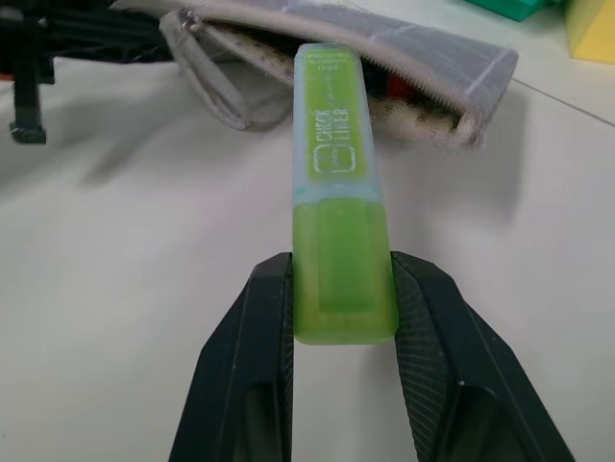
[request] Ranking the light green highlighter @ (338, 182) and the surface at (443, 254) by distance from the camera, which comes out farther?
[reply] surface at (443, 254)
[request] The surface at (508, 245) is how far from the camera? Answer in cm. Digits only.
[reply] 18.3
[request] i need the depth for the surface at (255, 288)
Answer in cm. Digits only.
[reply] 7.4
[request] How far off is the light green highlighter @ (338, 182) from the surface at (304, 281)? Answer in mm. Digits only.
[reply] 30
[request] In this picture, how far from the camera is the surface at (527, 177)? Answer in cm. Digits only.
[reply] 21.2
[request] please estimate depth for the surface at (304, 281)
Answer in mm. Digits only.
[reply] 88
